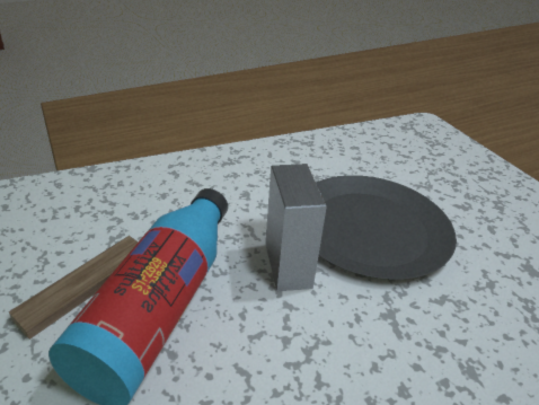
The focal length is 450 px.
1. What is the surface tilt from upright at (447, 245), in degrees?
67
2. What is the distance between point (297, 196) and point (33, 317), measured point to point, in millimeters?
200
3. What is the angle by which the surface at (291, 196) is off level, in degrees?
0
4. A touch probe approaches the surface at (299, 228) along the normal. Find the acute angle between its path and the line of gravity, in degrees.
90
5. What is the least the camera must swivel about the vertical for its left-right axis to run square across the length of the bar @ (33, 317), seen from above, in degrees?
34
